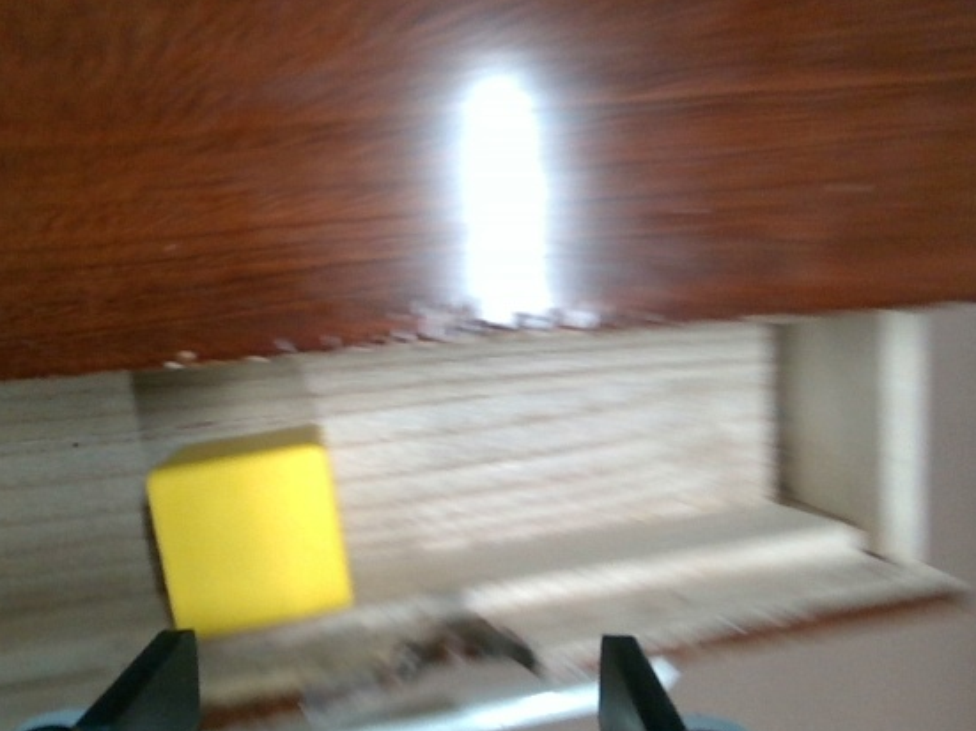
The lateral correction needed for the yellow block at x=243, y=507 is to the left.
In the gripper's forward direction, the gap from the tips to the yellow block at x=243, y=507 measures 3 cm.
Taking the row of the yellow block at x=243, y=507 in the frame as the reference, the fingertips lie below it.
